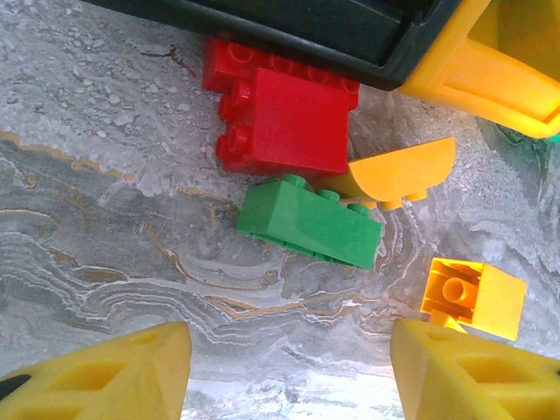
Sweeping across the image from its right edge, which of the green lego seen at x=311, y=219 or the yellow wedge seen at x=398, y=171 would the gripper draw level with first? The yellow wedge
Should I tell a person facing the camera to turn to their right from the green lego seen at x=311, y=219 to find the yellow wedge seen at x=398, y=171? No
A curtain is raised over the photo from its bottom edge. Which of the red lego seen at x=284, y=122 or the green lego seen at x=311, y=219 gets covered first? The green lego
